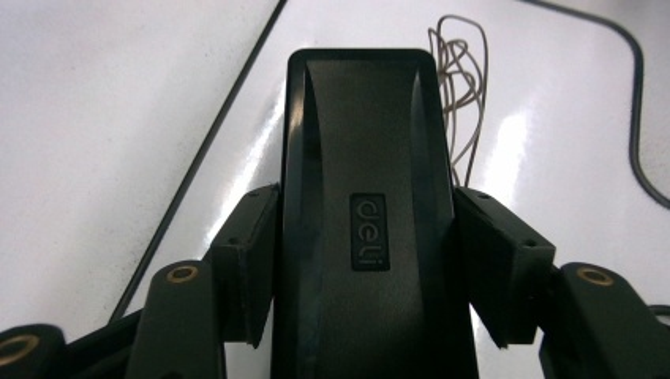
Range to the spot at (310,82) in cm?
9.9cm.

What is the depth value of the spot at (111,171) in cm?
13.5cm.

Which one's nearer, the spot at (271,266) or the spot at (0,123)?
The spot at (271,266).

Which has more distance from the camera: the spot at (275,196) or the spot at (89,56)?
The spot at (89,56).

